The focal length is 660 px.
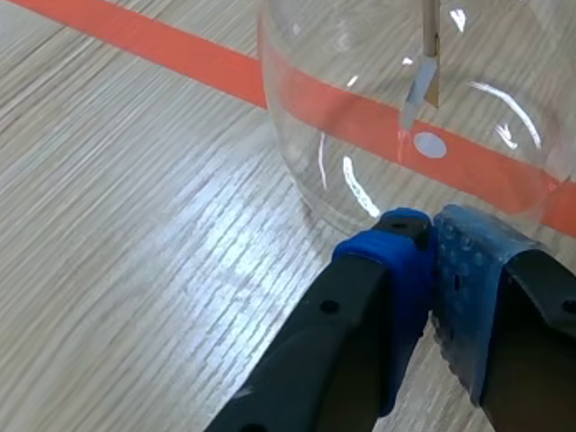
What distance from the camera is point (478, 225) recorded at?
0.130 metres

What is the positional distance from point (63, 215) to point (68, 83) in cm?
6.5

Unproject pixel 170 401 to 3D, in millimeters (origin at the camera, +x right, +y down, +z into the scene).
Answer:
(-31, 50, 183)

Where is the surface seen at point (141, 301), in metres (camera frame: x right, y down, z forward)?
(-0.043, 0.026, 0.203)

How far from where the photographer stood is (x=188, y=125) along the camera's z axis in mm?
243

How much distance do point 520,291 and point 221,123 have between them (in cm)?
15.4

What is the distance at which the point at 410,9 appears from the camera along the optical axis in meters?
0.141

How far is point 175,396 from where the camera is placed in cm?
18.3

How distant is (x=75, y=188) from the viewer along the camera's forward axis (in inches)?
9.19

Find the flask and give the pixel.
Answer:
(434, 82)

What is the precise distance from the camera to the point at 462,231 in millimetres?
129

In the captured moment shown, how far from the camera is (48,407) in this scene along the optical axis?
18.8 cm

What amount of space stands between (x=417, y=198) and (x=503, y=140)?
0.118 feet

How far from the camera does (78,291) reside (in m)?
0.209

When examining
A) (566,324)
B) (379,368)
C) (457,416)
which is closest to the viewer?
(566,324)

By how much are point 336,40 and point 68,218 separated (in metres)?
0.119

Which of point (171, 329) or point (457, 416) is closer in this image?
point (457, 416)

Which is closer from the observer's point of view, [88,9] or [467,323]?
[467,323]
